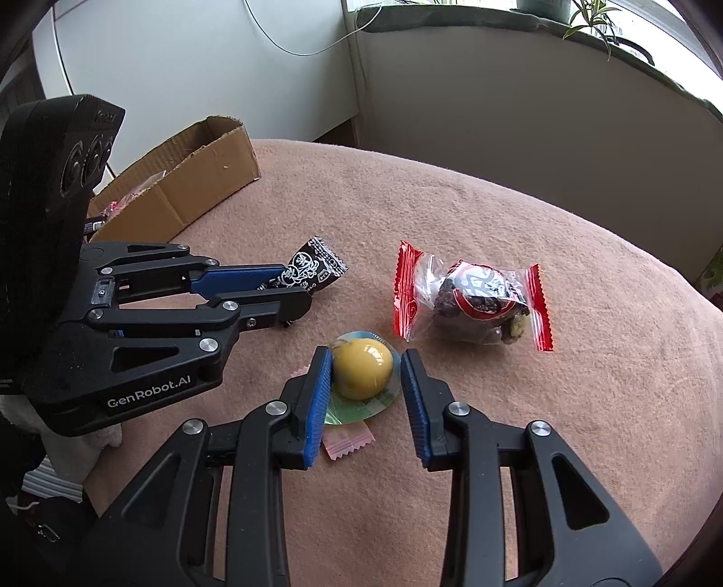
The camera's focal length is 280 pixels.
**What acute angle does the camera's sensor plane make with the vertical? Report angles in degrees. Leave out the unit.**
55

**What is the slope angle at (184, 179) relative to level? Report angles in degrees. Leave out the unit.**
85

